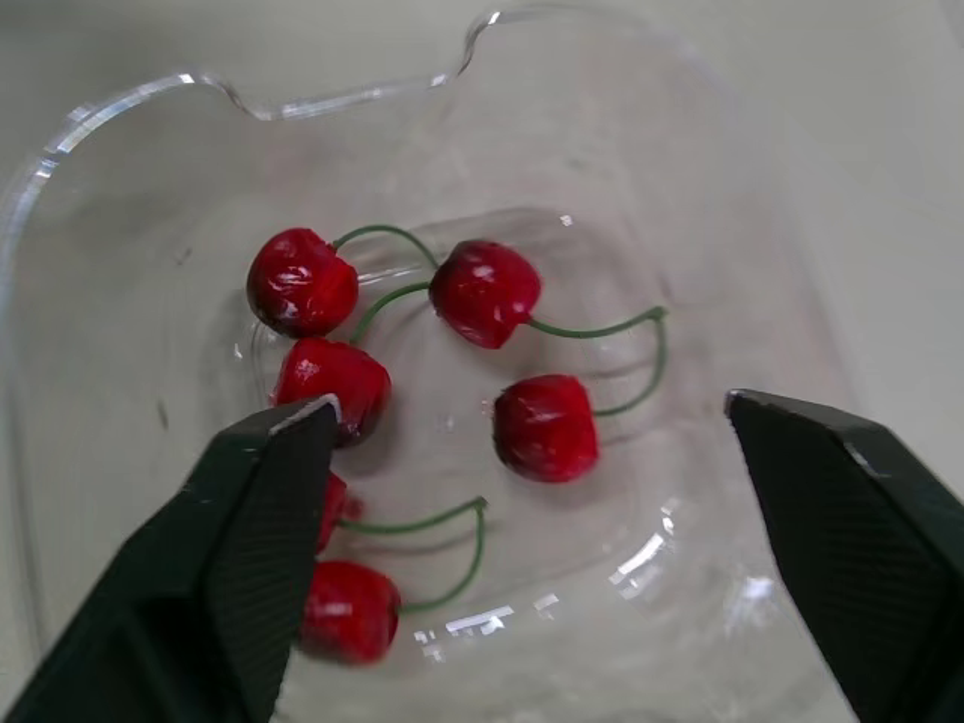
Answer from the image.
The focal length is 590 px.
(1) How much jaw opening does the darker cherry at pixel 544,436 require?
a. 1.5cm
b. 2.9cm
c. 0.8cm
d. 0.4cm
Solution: b
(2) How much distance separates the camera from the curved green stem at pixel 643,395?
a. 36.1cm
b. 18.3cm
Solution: b
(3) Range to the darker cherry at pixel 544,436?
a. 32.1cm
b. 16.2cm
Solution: b
